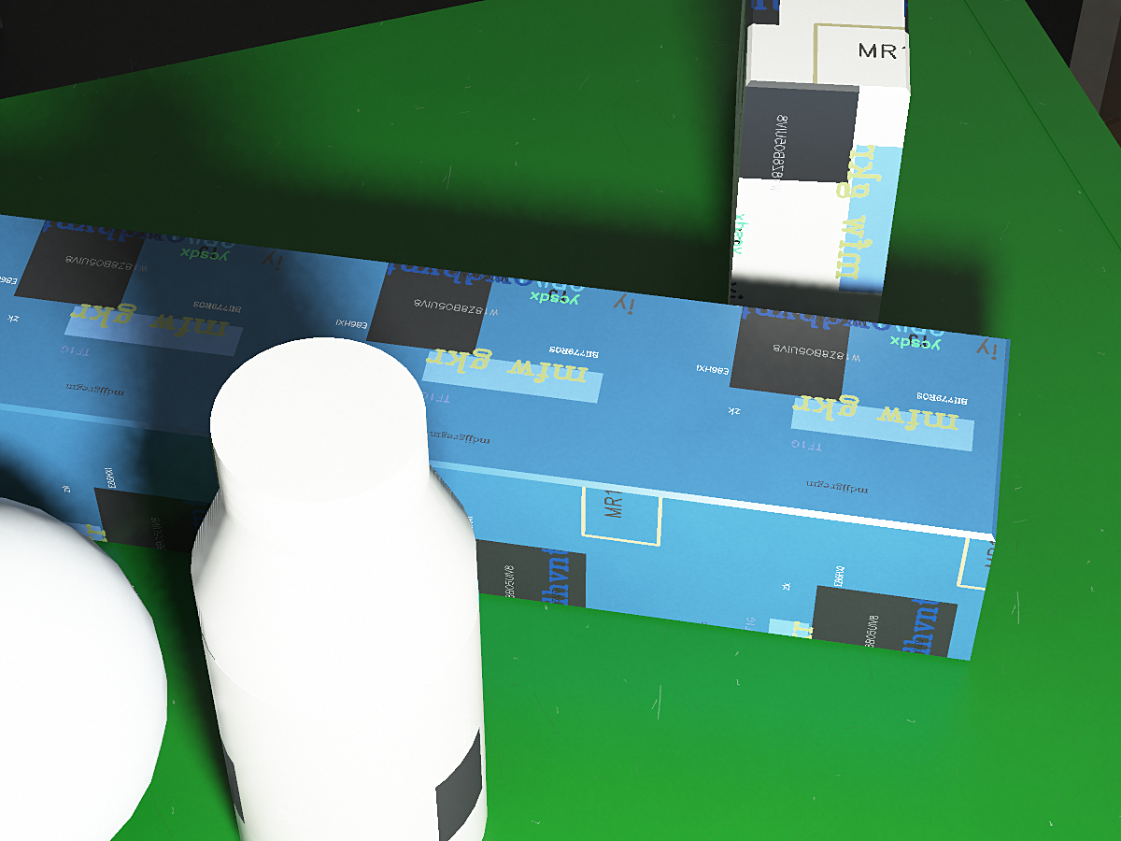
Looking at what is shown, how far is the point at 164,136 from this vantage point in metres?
0.54

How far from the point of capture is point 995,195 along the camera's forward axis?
529 mm

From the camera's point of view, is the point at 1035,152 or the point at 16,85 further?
the point at 16,85

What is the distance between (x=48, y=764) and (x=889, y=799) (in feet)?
0.47

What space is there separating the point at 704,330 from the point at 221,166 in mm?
131

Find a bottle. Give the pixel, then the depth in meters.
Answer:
(340, 605), 0.359 meters

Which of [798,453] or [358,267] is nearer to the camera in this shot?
[798,453]

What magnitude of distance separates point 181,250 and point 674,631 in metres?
0.11

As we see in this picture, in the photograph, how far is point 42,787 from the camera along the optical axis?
1.255 ft

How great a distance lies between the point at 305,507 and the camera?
1.132 feet

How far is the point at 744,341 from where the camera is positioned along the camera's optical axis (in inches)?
17.86

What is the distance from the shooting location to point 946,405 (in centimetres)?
44.4

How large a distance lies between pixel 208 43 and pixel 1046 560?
2.30 m

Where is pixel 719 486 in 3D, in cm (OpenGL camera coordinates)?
(2.7, -1.1, -43.2)

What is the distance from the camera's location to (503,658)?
0.45m

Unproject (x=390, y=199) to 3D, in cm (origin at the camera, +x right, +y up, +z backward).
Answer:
(-3.5, 4.6, -52.8)

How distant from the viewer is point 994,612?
460 mm
